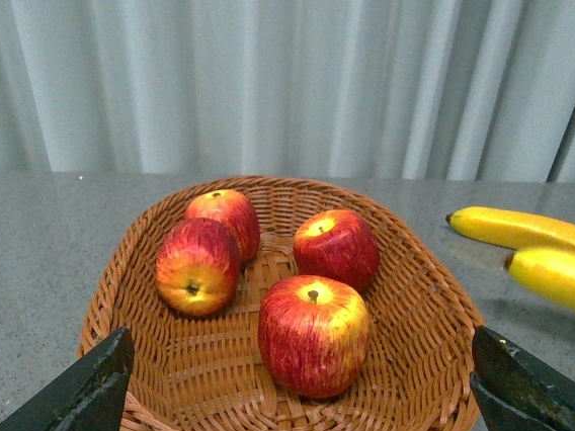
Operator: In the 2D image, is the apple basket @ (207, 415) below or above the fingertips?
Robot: below
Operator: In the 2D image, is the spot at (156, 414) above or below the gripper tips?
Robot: below
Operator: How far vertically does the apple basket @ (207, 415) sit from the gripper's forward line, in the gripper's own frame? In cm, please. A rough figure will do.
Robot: down by 14 cm
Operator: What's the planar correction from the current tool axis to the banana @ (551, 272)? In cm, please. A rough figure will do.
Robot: right by 22 cm / down by 10 cm
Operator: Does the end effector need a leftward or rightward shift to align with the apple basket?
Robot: left
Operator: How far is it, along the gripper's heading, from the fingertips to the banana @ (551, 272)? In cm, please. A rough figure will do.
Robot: 18 cm
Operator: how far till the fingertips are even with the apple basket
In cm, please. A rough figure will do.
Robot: 8 cm
